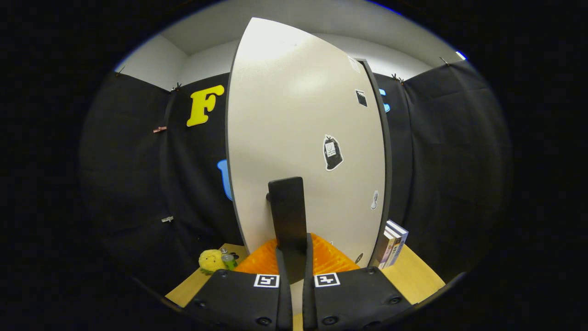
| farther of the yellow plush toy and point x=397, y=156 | Point x=397, y=156 |
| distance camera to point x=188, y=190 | 735 mm |
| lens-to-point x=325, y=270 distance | 80 mm |
